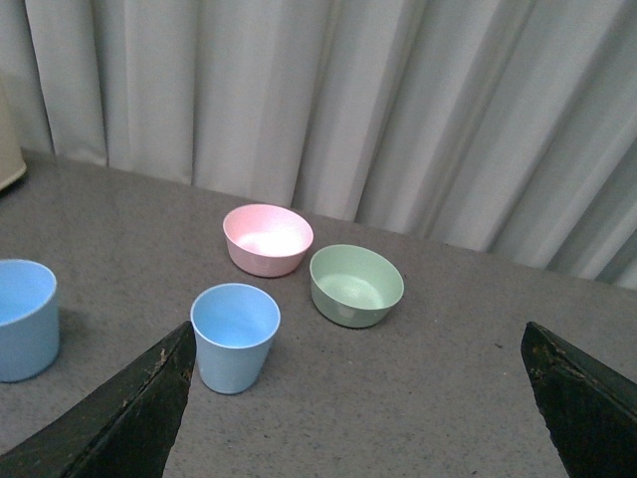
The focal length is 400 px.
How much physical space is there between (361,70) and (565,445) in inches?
21.60

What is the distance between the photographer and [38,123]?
62.2cm

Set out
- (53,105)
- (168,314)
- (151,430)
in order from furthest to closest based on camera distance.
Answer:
1. (53,105)
2. (168,314)
3. (151,430)

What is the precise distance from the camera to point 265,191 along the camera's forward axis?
0.664 m

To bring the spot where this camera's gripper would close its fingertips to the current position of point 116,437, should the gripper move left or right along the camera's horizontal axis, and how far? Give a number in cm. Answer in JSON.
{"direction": "left", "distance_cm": 4.2}

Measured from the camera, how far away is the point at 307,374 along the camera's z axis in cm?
40.7

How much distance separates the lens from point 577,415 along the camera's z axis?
80mm

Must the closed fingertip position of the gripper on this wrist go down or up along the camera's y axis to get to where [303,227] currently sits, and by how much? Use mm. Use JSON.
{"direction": "up", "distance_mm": 46}

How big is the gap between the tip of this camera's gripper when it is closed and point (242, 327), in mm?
312

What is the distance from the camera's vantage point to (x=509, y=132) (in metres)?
0.605

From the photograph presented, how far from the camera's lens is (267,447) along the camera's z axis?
0.337m

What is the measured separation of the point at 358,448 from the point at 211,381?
14.5 cm

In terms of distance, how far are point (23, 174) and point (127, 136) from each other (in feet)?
0.519

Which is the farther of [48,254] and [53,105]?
[53,105]

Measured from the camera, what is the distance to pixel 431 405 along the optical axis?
40.9 centimetres

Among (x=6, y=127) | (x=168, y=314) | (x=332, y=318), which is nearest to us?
(x=168, y=314)

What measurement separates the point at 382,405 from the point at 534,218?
47.3 centimetres

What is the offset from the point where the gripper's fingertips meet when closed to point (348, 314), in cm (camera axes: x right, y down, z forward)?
(2.6, 5.7, 34.9)

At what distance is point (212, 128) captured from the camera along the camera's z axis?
2.036ft

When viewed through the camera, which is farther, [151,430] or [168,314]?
[168,314]

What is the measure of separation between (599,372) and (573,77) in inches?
23.53

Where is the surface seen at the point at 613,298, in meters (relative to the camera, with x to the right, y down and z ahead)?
(0.502, 0.093, 0.669)

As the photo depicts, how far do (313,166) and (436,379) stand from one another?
1.249 ft

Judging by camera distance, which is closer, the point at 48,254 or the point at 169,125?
the point at 48,254

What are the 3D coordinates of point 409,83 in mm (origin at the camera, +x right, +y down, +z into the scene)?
(135, -239, 587)

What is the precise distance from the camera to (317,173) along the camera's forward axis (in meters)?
0.660

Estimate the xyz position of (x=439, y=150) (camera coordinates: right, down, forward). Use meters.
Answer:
(0.188, -0.145, 0.616)
